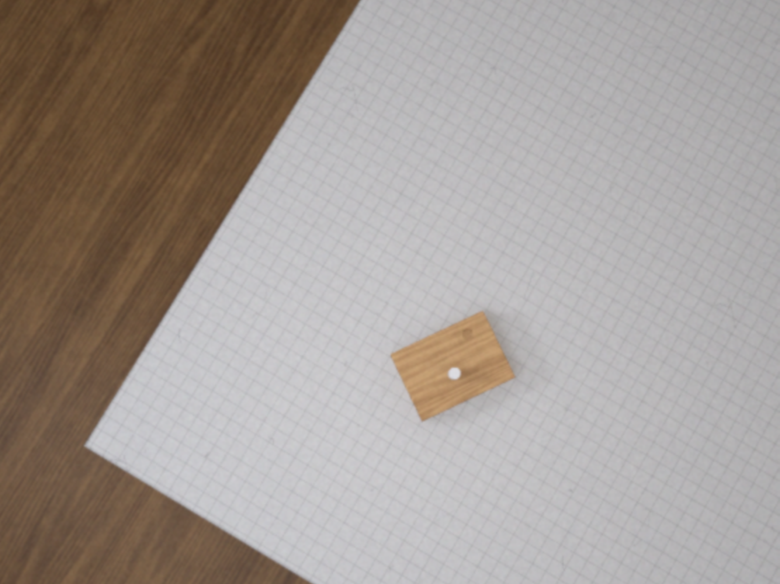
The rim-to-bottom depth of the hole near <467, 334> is 0.4cm.
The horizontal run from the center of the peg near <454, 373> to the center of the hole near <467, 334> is 3.0cm.
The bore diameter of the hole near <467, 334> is 0.8cm.
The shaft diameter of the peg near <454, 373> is 0.8cm.
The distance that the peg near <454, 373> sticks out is 1.1cm.
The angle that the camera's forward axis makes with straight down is 9 deg.
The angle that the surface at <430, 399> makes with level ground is 0 deg.
